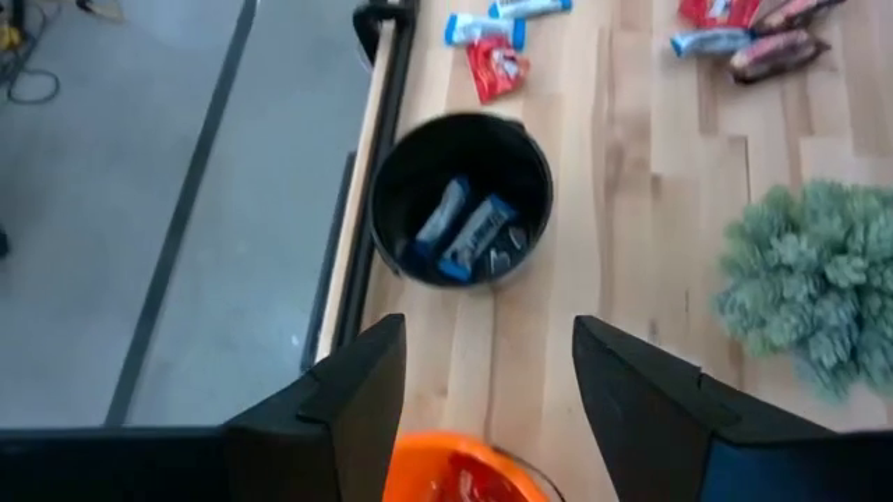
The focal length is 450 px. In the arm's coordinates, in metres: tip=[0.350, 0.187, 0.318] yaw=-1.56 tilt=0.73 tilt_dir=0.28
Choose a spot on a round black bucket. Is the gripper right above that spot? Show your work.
Round black bucket: at (479, 147)
Where the gripper would land: (547, 395)
Error right in the image ≈ -0.042 m
Error up in the image ≈ 0.209 m
Image right, in the arm's axes = (cos(yaw), sin(yaw)) = (cos(-1.56), sin(-1.56)) = (0.011, -1.000)
Image up, in the arm's axes = (-sin(yaw), cos(yaw)) = (1.000, 0.011)
Move = error right · image right + error up · image up = -0.042 · (0.011, -1.000) + 0.209 · (1.000, 0.011) = (0.209, 0.044) m
New position = tip + move = (0.350, 0.187) + (0.209, 0.044) = (0.559, 0.231) m
Length of the move = √(0.209² + 0.044²) = 0.214 m
Lined up (within 0.02 m)? 0.214 ≥ 0.02, so no
